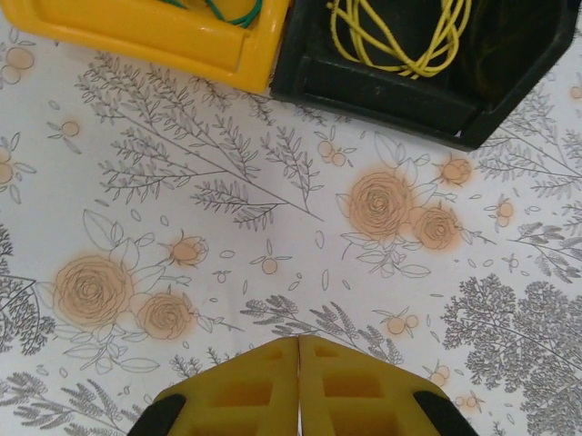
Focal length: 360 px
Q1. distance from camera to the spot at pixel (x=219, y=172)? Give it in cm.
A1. Around 20.4 cm.

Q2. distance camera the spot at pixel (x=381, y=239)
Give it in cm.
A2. Estimated at 22.2 cm.

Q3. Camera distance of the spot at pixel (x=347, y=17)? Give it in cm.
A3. Roughly 19.8 cm from the viewpoint.

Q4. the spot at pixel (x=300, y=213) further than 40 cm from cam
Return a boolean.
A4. False

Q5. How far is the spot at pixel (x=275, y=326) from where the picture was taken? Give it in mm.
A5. 212 mm.

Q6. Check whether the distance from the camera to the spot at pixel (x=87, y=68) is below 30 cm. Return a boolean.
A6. True

